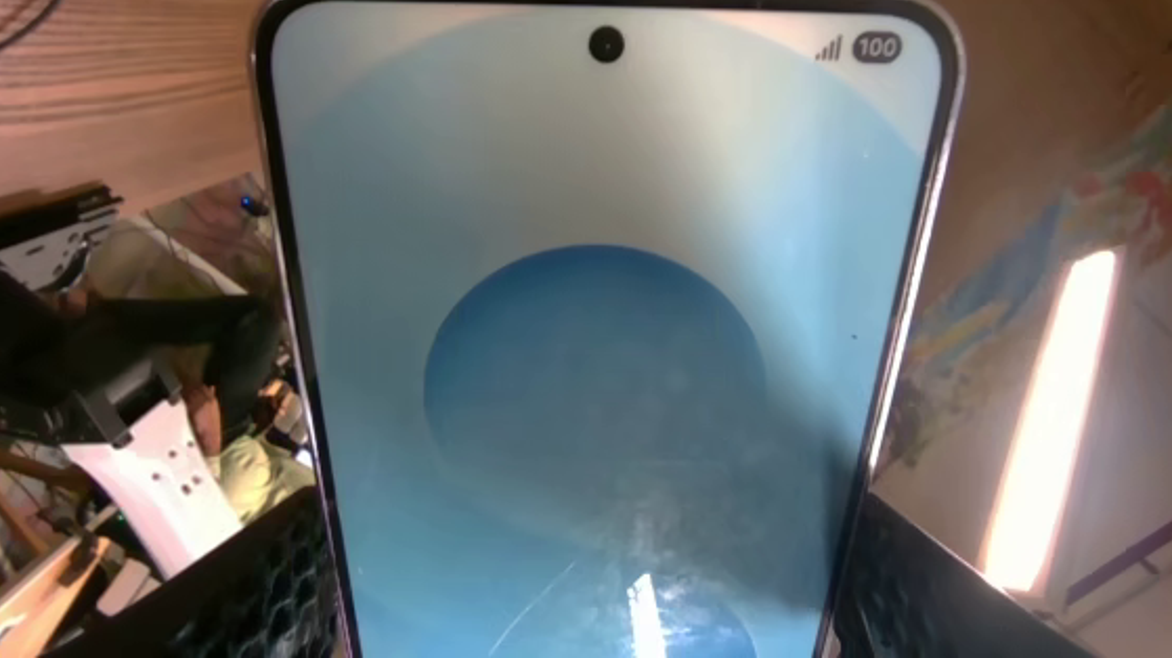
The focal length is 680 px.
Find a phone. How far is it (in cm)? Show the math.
Location: (604, 174)
Opposite edges: (292, 319), (904, 319)
Size in the image = 904 - 292 = 612 px
Actual size ≈ 7.0 cm
Depth = focal length × actual size / size in the image = 680 × 7.0 / 612 = 7.8 cm
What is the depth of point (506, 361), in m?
0.081
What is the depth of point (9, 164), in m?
0.452
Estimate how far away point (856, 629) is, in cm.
8.4
